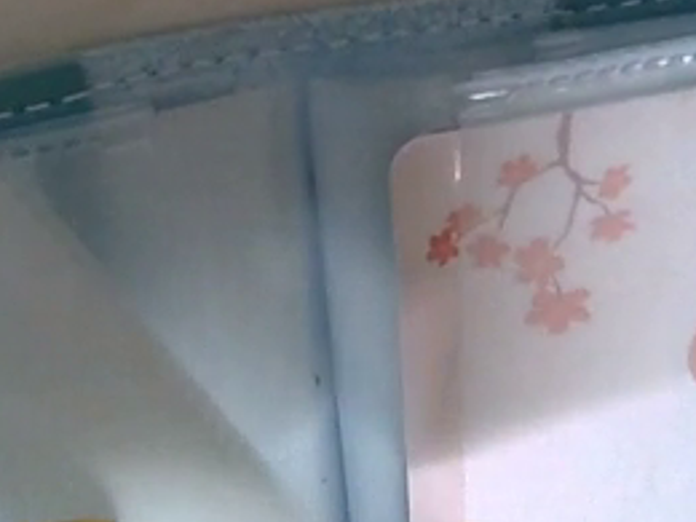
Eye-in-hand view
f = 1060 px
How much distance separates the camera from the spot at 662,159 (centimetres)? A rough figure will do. 9 cm
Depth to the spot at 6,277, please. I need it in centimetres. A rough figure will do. 9 cm
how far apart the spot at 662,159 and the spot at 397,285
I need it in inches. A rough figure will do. 1 in
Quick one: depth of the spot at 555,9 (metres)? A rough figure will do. 0.09 m
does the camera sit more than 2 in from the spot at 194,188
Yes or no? yes
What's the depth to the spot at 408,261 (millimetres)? 94 mm
